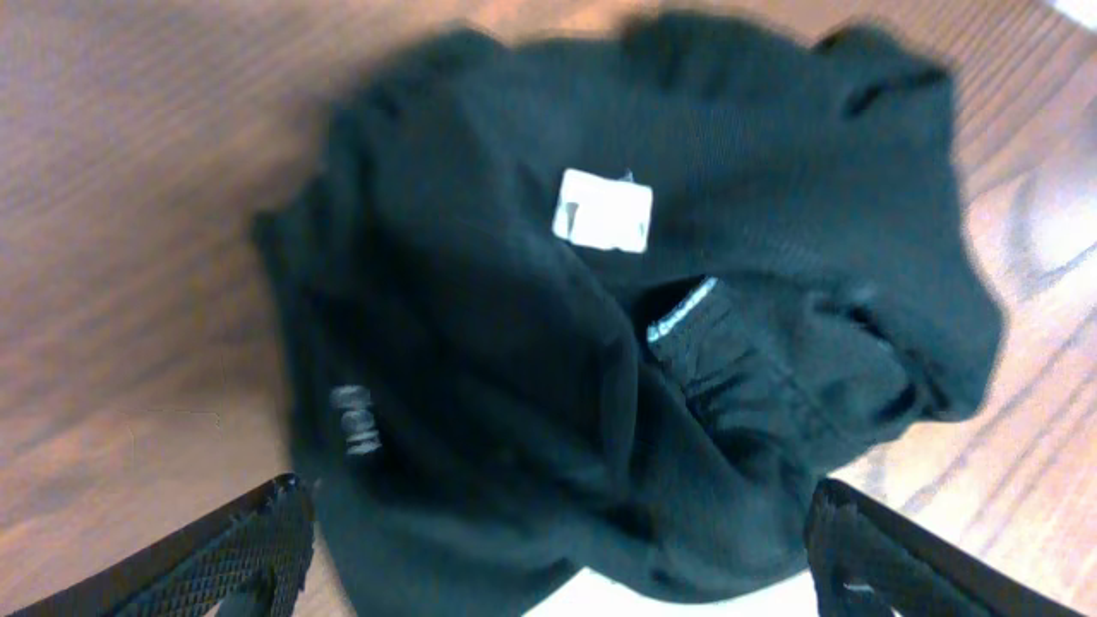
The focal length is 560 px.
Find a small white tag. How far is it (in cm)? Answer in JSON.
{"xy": [604, 209], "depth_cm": 18.4}
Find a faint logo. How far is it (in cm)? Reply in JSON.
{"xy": [352, 417], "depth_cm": 15.6}
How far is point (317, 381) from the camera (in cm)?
16.1
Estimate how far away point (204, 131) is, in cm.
21.6
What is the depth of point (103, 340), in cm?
19.9
